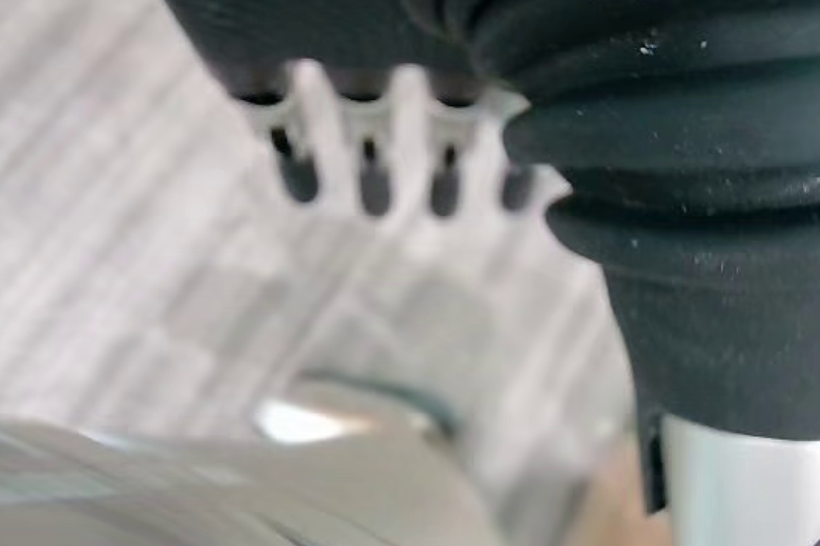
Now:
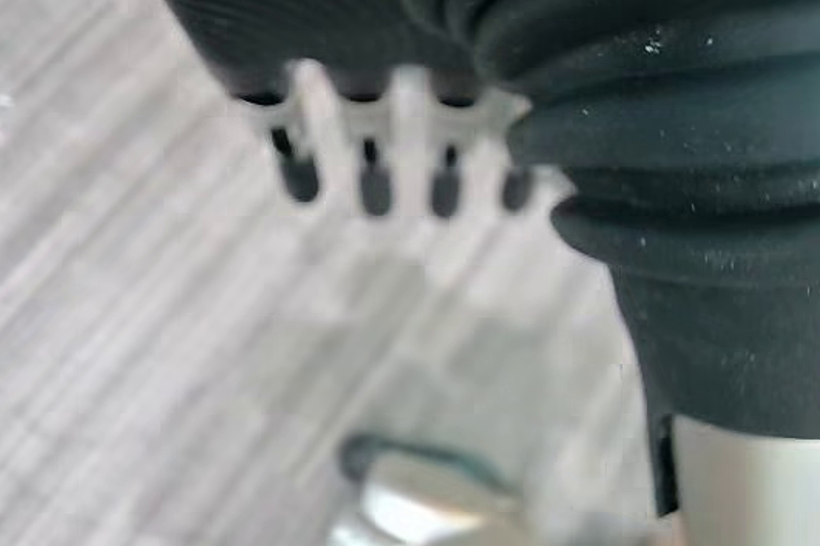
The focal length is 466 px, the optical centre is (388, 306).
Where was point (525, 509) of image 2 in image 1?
[470, 450]
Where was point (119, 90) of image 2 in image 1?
[31, 5]
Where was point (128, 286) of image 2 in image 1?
[53, 226]
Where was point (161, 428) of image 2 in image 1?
[97, 374]
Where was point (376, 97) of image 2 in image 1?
on the gripper
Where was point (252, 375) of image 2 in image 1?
[193, 320]
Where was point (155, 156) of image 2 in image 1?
[75, 82]
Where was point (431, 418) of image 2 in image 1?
[380, 361]
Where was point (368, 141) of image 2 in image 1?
on the gripper
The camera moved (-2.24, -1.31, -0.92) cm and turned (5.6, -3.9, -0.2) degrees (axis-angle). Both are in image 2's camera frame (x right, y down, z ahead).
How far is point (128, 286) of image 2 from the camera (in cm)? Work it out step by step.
Same point in image 1: (53, 226)
Lens distortion: small
With the camera's turn undone = (53, 226) rotated by (-5.6, 3.9, 0.2) degrees = (103, 274)
Parallax in x = 103 − 128 = -25 px
Pixels from centre = 103 − 388 = -285 px
Depth = (focal length × move right − pixels from centre × move ahead) ÷ parallax = (466 × (-2.24) − (-285) × (-0.92)) ÷ (-25) = (-1043.84 − 262.2) ÷ (-25) = -1306.04 ÷ (-25) = 52.2 cm
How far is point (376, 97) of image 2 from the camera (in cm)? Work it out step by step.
Same point in image 1: it moves with the camera, so can't triangulate
Depth by eye ≈ 11.7 cm
